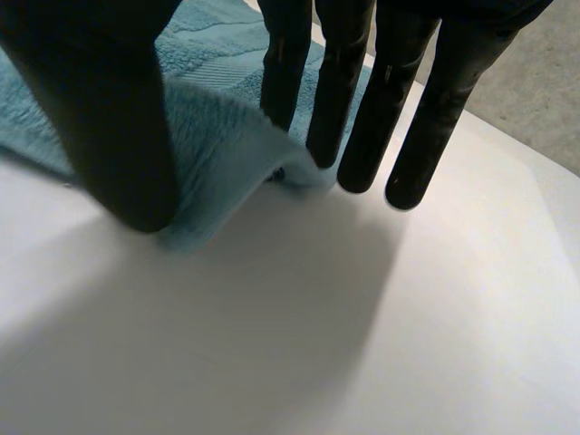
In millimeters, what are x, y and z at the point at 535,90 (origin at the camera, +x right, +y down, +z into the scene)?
(375, -188, 534)

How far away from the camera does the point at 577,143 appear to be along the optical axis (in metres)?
0.541

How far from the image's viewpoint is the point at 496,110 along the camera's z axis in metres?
0.567

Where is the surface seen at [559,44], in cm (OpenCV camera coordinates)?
(38.6, -24.1, 50.2)

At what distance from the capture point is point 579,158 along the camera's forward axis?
0.548 meters

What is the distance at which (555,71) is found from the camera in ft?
1.691

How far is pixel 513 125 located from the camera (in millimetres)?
565

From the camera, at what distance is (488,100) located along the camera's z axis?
56.5cm

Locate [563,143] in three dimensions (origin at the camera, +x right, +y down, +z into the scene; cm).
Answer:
(42.9, -11.0, 54.8)

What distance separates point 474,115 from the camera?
1.899 ft

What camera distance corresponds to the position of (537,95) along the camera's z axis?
536 millimetres

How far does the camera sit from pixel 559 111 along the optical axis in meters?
0.533

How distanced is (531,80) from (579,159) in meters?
0.145
